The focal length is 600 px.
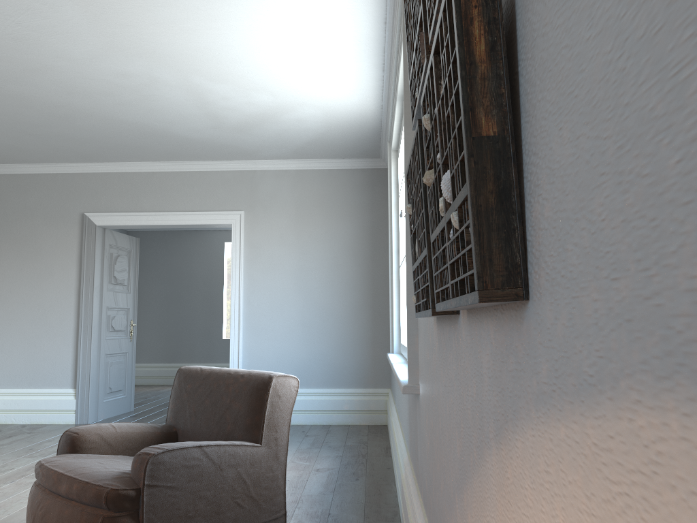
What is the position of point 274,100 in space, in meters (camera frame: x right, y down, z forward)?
(-0.57, -1.22, 4.69)

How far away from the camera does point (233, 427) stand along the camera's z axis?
8.87 ft

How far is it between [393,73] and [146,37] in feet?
4.97

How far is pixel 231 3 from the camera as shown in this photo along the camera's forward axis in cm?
327

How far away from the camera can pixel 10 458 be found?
4615 mm

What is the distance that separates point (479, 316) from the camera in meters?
1.00

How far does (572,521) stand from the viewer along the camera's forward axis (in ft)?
1.77

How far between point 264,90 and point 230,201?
7.05 feet

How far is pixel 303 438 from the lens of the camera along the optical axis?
539cm

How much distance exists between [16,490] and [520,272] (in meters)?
4.03

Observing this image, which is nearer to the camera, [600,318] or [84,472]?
[600,318]

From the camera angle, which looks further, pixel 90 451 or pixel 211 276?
pixel 211 276

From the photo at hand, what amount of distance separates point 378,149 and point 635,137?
570cm

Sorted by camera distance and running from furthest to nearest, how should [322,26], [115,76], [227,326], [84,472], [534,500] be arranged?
[227,326] → [115,76] → [322,26] → [84,472] → [534,500]

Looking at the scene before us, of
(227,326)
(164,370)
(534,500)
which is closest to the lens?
(534,500)

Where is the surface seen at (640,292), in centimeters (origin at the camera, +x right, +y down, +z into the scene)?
(19, 2, 40)

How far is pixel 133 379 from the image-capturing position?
7167mm

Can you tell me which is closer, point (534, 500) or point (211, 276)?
point (534, 500)

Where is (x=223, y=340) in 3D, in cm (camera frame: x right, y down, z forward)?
(-213, 142, 1030)

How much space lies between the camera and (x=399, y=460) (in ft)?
11.1

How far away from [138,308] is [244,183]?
16.4 feet

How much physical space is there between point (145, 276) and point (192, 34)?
7523mm

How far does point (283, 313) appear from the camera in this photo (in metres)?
6.28
